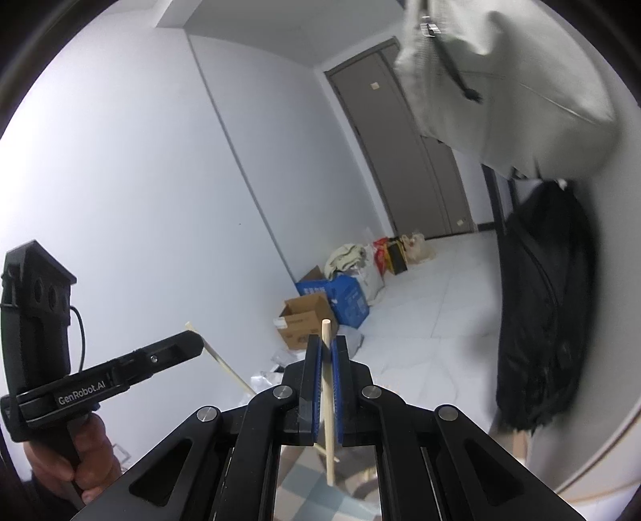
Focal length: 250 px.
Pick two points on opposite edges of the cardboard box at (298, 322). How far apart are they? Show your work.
Real span ≈ 29.6 cm
Edges: (279, 331), (331, 309)
Apparent span = √((331 − 279)² + (331 − 309)²) = 56 px
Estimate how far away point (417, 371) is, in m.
0.983
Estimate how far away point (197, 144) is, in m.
1.012
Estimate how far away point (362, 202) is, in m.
2.240
